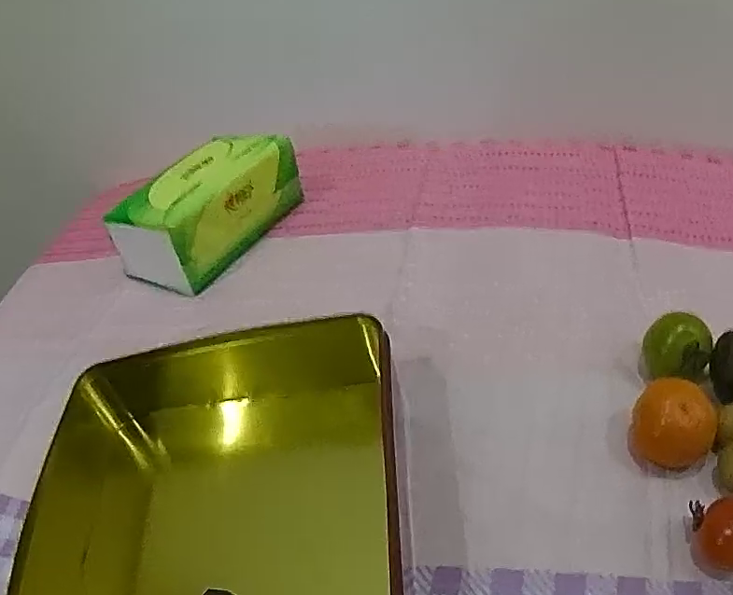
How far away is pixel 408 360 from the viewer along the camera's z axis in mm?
315

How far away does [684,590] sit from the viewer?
0.182 m

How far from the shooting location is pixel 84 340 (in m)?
0.405

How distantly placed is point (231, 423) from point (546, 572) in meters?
0.182

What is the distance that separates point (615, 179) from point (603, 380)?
22.3 cm

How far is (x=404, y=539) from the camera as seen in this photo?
0.751 feet

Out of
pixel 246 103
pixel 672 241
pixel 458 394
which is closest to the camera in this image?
pixel 458 394

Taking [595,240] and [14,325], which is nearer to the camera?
[595,240]

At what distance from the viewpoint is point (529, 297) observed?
13.24 inches

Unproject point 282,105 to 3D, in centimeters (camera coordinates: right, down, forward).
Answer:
(-8.7, -18.9, 54.3)

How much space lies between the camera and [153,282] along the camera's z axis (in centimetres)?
43.3

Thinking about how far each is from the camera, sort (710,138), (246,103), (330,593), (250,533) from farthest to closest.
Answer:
1. (246,103)
2. (710,138)
3. (250,533)
4. (330,593)

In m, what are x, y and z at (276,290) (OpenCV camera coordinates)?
(-0.061, -0.006, 0.393)

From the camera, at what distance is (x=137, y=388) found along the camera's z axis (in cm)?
30.5

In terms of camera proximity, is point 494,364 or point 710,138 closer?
point 494,364

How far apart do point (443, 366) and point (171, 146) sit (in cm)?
44.5

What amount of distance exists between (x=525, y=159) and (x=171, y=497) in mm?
376

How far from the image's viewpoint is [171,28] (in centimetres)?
51.1

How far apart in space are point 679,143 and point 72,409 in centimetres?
50.5

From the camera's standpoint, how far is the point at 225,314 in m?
0.386

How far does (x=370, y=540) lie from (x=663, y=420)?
0.456 ft

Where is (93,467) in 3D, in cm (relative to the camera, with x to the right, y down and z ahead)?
(-15.5, 8.3, 28.4)

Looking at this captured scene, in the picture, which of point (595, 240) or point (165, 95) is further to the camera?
point (165, 95)
